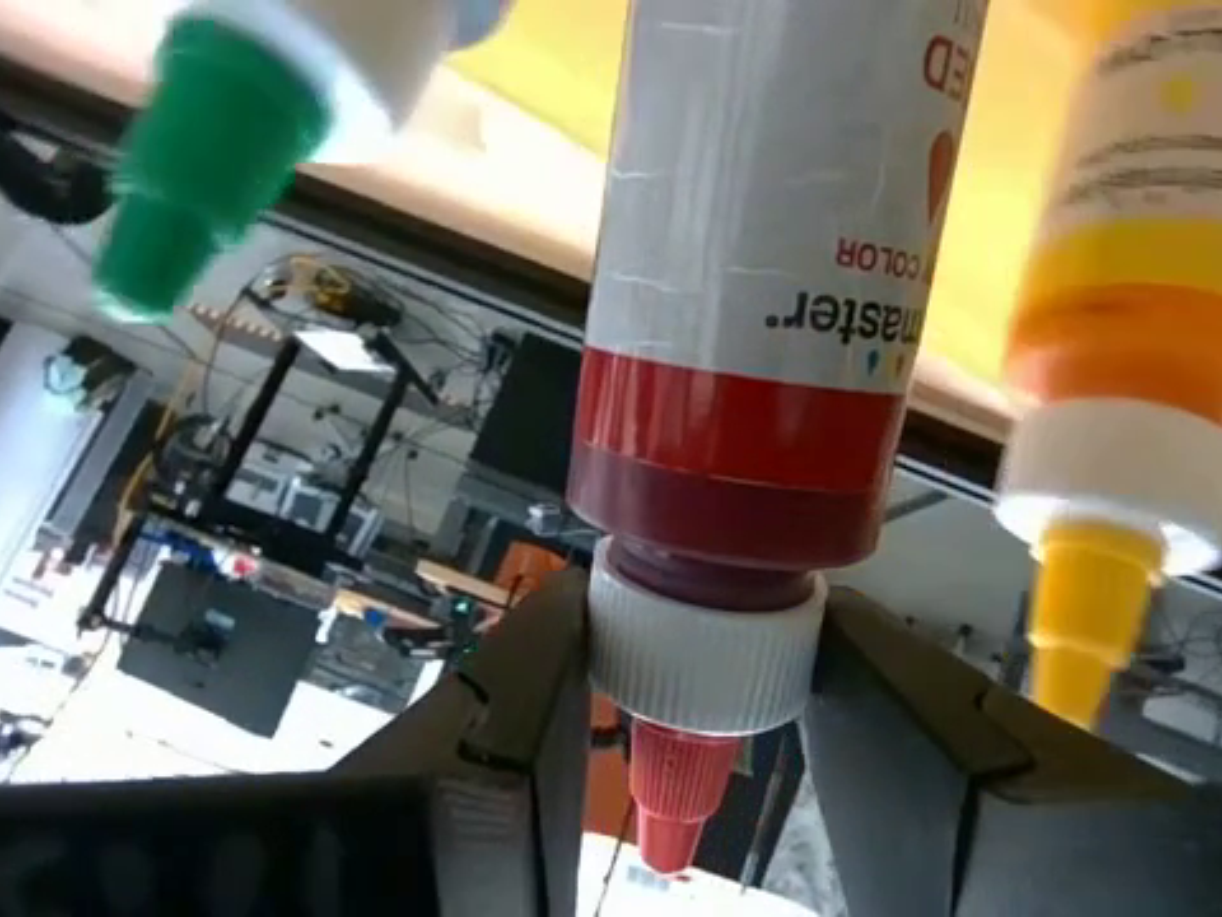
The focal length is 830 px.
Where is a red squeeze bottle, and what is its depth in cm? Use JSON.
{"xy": [793, 100], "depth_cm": 6.6}
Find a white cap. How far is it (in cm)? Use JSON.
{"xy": [703, 671], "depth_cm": 8.4}
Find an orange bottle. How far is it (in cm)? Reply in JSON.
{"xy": [1149, 345], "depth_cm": 10.2}
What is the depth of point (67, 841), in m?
0.04
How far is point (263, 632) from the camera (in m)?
2.79
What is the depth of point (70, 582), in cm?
450.7
